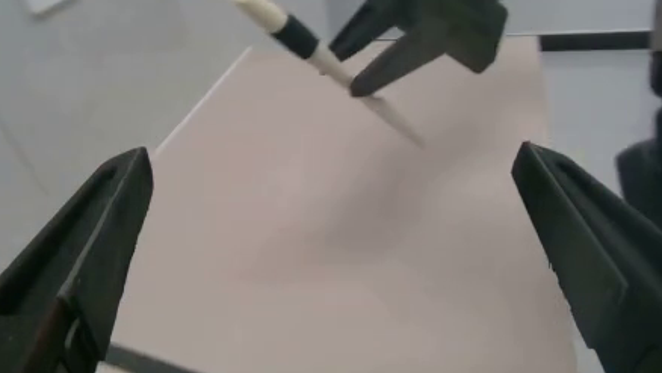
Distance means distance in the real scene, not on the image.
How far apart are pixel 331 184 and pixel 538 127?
1.031 feet

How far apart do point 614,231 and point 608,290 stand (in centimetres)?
1.3

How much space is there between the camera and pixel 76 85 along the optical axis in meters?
0.64

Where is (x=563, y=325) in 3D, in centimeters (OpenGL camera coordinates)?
(21.3, -12.8, -46.4)

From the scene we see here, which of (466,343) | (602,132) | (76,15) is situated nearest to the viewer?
(466,343)

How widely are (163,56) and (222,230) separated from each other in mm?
372

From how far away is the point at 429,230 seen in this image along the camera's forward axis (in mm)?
579

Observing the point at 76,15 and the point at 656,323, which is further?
the point at 76,15

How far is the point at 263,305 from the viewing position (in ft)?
1.70

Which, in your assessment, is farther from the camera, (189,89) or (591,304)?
(189,89)

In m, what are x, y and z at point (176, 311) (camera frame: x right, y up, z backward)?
(-0.170, -0.137, -0.525)

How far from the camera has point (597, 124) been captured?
74.95 inches

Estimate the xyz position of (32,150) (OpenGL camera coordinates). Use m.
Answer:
(-0.370, 0.045, -0.582)

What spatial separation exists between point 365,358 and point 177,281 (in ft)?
0.79

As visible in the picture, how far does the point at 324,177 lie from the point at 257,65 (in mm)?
436

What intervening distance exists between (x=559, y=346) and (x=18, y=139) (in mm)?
621

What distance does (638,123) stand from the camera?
1920mm

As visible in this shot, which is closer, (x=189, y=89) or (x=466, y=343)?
(x=466, y=343)

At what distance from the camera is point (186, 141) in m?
0.82

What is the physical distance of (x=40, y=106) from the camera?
1.932 ft

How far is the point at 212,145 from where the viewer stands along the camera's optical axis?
2.600 feet

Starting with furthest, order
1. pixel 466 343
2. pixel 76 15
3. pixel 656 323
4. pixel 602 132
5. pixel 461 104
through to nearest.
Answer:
pixel 602 132, pixel 461 104, pixel 76 15, pixel 466 343, pixel 656 323

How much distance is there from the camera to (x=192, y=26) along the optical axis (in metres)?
0.90
